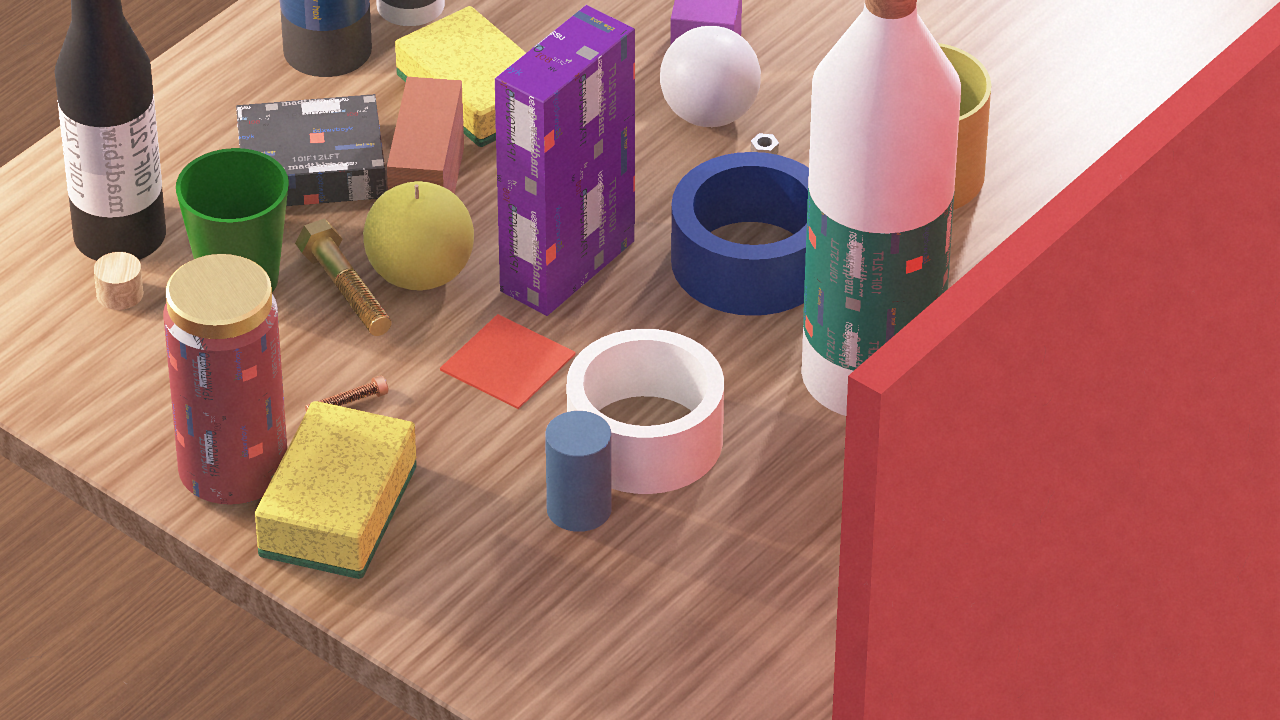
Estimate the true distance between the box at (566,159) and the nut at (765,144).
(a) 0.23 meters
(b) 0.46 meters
a
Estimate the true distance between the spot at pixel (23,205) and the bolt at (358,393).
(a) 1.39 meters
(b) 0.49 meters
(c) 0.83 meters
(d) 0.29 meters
d
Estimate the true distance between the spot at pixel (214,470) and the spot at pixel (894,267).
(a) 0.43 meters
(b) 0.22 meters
a
